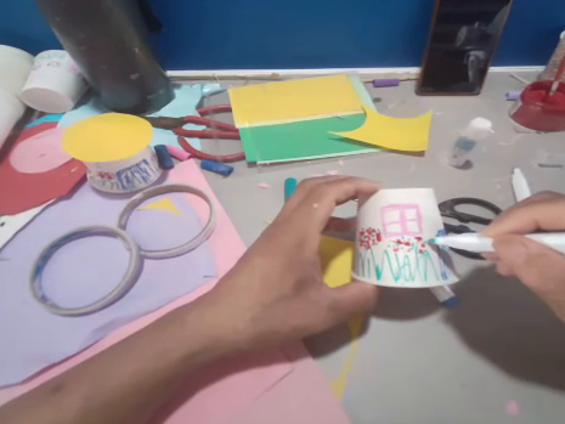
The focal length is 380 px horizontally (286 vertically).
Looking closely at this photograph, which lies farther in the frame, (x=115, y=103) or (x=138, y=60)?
(x=115, y=103)

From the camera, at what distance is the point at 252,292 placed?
0.228m

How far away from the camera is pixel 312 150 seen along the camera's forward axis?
37.8cm

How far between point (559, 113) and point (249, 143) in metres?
0.337

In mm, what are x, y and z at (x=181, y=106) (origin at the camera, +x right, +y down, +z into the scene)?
(-118, -162, 425)

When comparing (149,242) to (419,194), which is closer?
(419,194)

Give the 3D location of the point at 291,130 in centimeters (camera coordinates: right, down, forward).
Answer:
(0.9, -11.4, 39.1)

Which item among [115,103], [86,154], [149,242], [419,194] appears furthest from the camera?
[115,103]

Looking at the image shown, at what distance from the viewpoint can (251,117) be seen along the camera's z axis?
40.3 centimetres

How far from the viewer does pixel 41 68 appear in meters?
0.391

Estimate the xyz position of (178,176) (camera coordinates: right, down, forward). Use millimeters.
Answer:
(-101, -47, 374)

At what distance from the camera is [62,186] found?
1.203 feet

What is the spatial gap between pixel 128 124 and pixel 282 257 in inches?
8.11

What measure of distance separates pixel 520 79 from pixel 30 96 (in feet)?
1.885

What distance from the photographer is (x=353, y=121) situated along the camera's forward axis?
0.397m

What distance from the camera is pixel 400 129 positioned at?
0.391 m

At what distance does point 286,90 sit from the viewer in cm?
42.2

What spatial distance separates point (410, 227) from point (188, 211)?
198 mm

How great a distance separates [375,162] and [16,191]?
1.134 feet

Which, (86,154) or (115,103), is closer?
(86,154)

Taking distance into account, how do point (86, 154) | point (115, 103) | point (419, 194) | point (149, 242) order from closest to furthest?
point (419, 194), point (86, 154), point (149, 242), point (115, 103)

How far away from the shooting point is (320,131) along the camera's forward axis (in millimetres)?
390

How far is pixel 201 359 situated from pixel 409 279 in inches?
5.05
